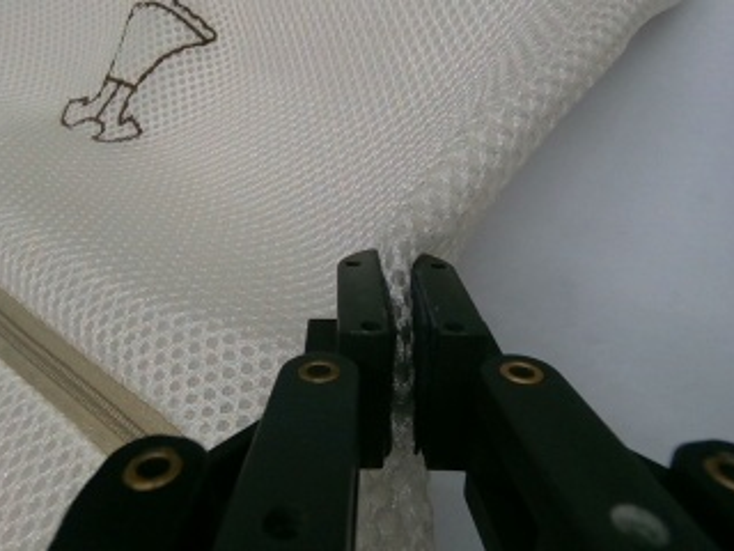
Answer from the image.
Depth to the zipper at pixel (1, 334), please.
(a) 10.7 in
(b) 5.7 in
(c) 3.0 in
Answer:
(b)
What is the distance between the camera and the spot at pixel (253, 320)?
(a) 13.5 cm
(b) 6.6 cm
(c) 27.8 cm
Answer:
(a)
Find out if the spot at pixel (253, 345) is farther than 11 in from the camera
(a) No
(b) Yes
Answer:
(a)
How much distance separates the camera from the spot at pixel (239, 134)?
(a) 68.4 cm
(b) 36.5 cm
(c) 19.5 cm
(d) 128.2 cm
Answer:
(c)
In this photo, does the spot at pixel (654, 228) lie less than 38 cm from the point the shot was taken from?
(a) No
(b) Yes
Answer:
(b)
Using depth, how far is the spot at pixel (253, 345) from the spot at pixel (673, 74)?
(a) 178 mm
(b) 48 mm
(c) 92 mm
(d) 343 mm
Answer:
(a)
